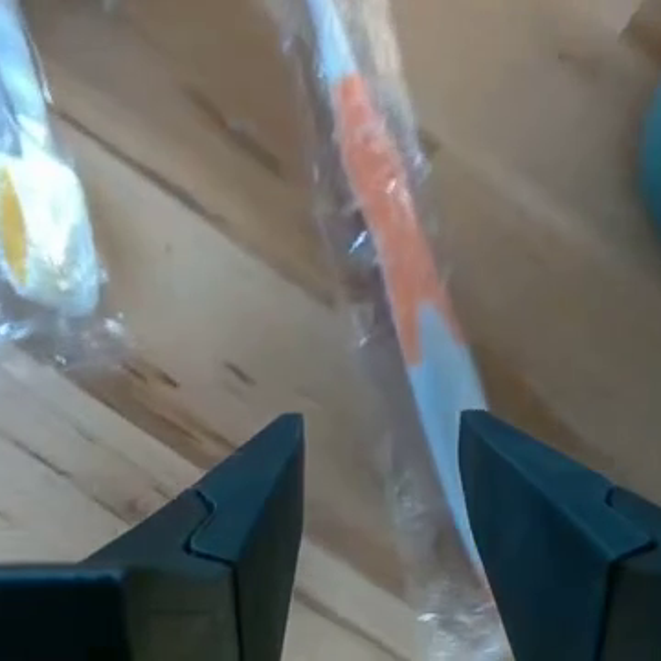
Question: Tell me how the hand must move, in its own frame, to be at the orange-handled brush at (393, 237).
Answer: Right: 0.002m, up: 0.028m, forward: 0.034m.

